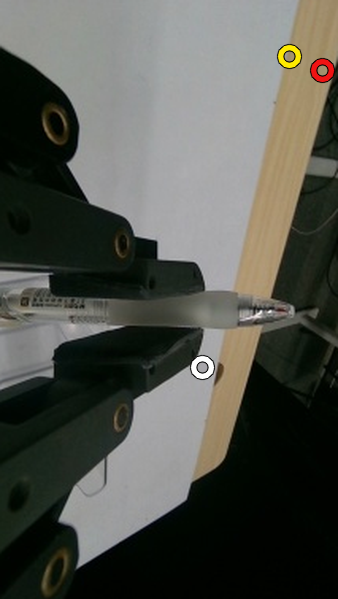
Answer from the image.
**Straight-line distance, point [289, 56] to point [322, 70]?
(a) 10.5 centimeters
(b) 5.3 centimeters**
(b)

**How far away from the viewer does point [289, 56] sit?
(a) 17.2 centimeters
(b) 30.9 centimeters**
(b)

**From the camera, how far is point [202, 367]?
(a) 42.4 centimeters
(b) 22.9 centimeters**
(a)

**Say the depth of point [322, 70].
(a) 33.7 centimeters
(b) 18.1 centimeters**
(a)

